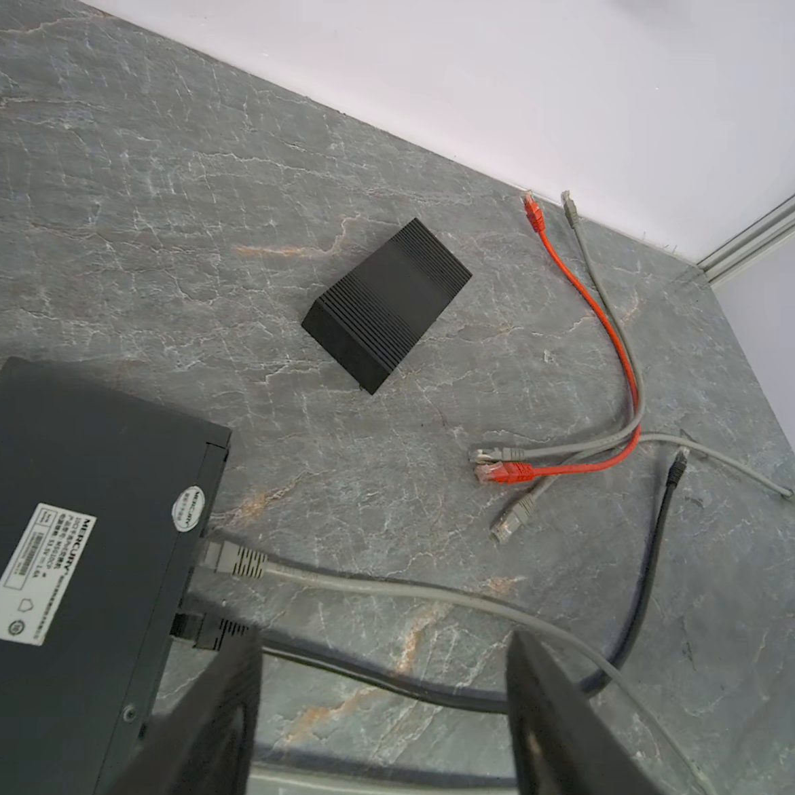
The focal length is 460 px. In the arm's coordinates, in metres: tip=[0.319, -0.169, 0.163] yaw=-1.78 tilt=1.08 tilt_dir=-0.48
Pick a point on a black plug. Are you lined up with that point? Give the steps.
Black plug: pixel (209, 629)
Where the gripper would land if it went straight down: (221, 688)
Error right in the picture ≈ -0.011 m
Error up in the picture ≈ 0.020 m
Picture right, in the arm's axes = (cos(yaw), sin(yaw)) = (cos(-1.78), sin(-1.78)) = (-0.208, -0.978)
Picture up, in the arm's axes = (-sin(yaw), cos(yaw)) = (0.978, -0.208)
Move = error right * picture right + error up * picture up = -0.011 * (-0.208, -0.978) + 0.020 * (0.978, -0.208) = (0.022, 0.007) m
New position = tip + move = (0.319, -0.169) + (0.022, 0.007) = (0.341, -0.162) m
Distance to move = sqrt(0.022^2 + 0.007^2) = 0.023 m
Lined up (within 0.02 m)? 0.023 >= 0.02, so no
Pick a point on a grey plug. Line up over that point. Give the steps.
Grey plug: pixel (233, 561)
Where the gripper would land if it went straight down: (221, 688)
Error right in the picture ≈ -0.004 m
Error up in the picture ≈ 0.049 m
Picture right, in the arm's axes = (cos(yaw), sin(yaw)) = (cos(-1.78), sin(-1.78)) = (-0.208, -0.978)
Picture up, in the arm's axes = (-sin(yaw), cos(yaw)) = (0.978, -0.208)
Move = error right * picture right + error up * picture up = -0.004 * (-0.208, -0.978) + 0.049 * (0.978, -0.208) = (0.049, -0.006) m
New position = tip + move = (0.319, -0.169) + (0.049, -0.006) = (0.368, -0.175) m
Distance to move = sqrt(0.049^2 + (-0.006)^2) = 0.049 m
Already lined up (within 0.02 m)? 0.049 >= 0.02, so no
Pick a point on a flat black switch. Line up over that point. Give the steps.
Flat black switch: pixel (11, 564)
Where the gripper would land if it went straight down: (221, 688)
Error right in the picture ≈ -0.090 m
Error up in the picture ≈ 0.037 m
Picture right, in the arm's axes = (cos(yaw), sin(yaw)) = (cos(-1.78), sin(-1.78)) = (-0.208, -0.978)
Picture up, in the arm's axes = (-sin(yaw), cos(yaw)) = (0.978, -0.208)
Move = error right * picture right + error up * picture up = -0.090 * (-0.208, -0.978) + 0.037 * (0.978, -0.208) = (0.055, 0.080) m
New position = tip + move = (0.319, -0.169) + (0.055, 0.080) = (0.374, -0.089) m
Distance to move = sqrt(0.055^2 + 0.080^2) = 0.097 m
Already lined up (within 0.02 m)? 0.097 >= 0.02, so no
